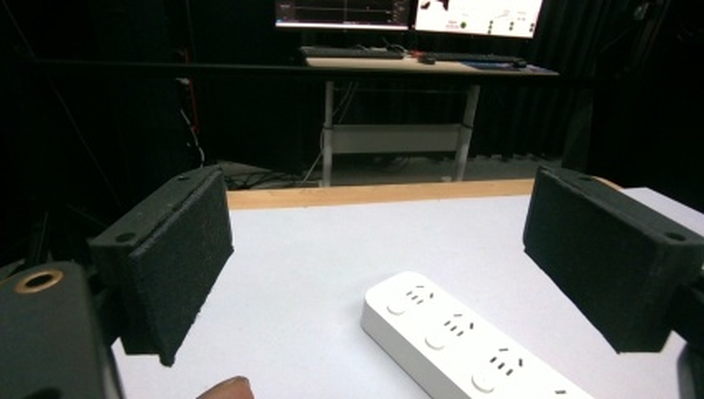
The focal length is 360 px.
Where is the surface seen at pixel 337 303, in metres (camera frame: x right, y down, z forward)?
(-0.014, 0.100, 0.348)

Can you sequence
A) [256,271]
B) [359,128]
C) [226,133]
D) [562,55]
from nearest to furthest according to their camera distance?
1. [256,271]
2. [359,128]
3. [226,133]
4. [562,55]

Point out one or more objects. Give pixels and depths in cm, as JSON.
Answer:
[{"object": "power strip", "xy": [465, 344], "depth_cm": 27.1}]

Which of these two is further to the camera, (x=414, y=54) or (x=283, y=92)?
(x=283, y=92)

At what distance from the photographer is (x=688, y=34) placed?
1163 millimetres

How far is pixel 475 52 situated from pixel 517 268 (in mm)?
1869

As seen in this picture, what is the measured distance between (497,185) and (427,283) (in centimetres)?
39.8

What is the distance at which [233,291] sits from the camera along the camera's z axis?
355 millimetres

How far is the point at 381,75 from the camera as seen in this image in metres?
1.218

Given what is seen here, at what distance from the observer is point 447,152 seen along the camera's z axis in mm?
2620

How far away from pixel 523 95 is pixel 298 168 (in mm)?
1772

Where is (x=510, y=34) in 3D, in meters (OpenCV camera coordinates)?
(0.808, -0.846, 1.829)

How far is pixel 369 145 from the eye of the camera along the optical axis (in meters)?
2.073

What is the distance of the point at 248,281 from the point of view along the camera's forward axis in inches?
14.53

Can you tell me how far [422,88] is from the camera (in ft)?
7.774

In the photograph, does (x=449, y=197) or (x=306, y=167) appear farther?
(x=306, y=167)

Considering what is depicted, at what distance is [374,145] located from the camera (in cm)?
207.7

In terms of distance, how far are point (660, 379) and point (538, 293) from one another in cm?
11.2
